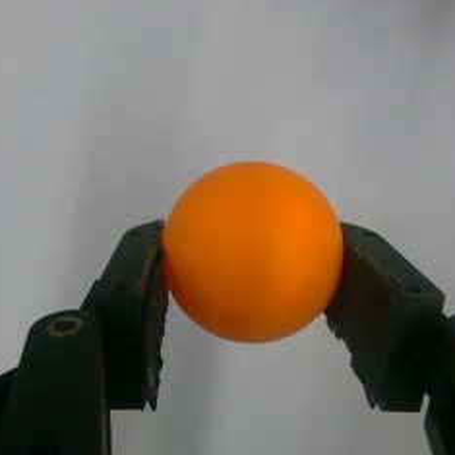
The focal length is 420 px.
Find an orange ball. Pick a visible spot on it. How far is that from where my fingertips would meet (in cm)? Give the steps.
Where the fingertips would meet: at (246, 256), depth ≈ 11.4 cm
Orange ball: at (252, 235), depth ≈ 7.3 cm
Forward = object depth − fingertip depth = 7.3 − 11.4 = -4.1 cm
Right of the fingertips ≈ -0.2 cm
Down from the fingertips ≈ -0.6 cm
Total distance = √(forward² + right² + down²) = √((-4.1)² + (-0.2)² + (-0.6)²) = 4.1 cm
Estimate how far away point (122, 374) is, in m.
0.073
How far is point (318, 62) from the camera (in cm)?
25.1
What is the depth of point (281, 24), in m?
0.260
